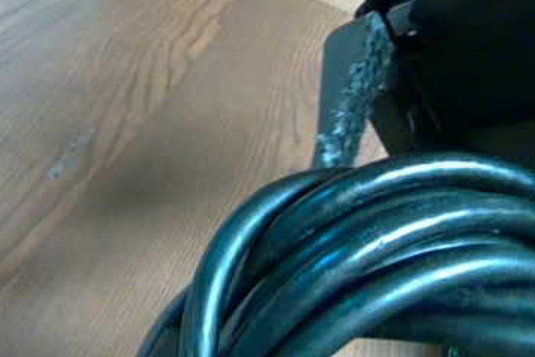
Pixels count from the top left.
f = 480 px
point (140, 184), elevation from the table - 0 cm
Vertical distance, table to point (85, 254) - 0 cm
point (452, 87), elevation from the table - 34 cm
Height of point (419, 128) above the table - 32 cm
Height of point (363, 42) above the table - 34 cm
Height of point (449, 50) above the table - 35 cm
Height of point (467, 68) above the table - 34 cm
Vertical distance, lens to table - 42 cm
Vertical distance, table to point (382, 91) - 33 cm
